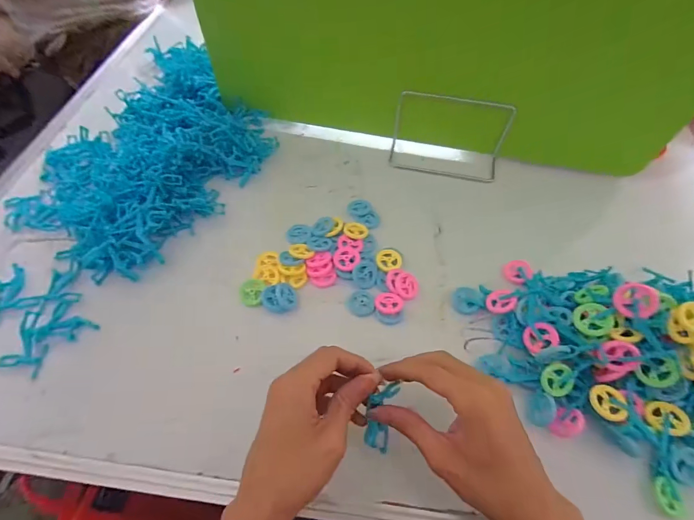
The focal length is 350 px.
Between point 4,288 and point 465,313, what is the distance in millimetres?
495

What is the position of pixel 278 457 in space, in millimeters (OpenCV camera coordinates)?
(-42, 121, 216)

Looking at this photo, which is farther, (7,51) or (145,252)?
(7,51)

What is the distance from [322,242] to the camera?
42.0cm

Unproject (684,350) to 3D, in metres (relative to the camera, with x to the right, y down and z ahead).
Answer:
(0.278, 0.074, 0.291)

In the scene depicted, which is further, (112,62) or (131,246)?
(112,62)

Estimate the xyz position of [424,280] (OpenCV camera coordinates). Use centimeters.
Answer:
(8.9, 2.3, 40.2)

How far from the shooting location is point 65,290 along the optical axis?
38.0 centimetres

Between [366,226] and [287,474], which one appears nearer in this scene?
[287,474]

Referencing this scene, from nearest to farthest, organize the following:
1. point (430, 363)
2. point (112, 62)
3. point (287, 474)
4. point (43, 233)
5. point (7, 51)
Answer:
point (287, 474)
point (430, 363)
point (43, 233)
point (112, 62)
point (7, 51)

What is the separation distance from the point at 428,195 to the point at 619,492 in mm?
352

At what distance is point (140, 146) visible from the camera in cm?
45.6

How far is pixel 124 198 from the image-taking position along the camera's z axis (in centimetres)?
41.5

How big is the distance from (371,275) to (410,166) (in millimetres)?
194

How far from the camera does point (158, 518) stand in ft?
1.732

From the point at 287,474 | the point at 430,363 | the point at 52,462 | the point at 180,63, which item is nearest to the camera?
the point at 287,474

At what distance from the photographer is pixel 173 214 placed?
421 mm

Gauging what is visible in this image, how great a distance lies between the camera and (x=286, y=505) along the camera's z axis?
21.2 cm

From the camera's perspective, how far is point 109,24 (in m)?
0.793

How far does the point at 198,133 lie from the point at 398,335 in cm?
36.4

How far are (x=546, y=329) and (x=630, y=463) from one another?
123mm

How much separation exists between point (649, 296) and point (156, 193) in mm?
501

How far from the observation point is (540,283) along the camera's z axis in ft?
1.292
